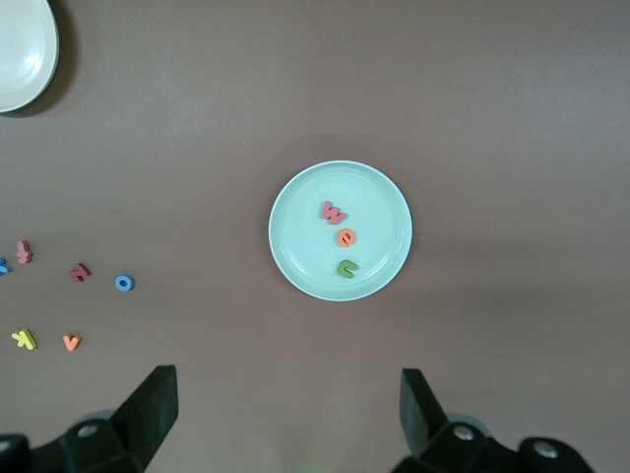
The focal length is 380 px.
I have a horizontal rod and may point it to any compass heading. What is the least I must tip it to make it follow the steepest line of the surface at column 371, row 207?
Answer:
4°
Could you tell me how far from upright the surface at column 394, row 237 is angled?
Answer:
63°
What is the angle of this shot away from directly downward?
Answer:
12°
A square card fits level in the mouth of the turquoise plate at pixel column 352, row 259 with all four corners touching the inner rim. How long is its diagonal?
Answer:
188 mm
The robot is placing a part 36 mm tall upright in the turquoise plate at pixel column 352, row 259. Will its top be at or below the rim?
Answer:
nope
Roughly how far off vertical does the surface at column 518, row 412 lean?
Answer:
90°
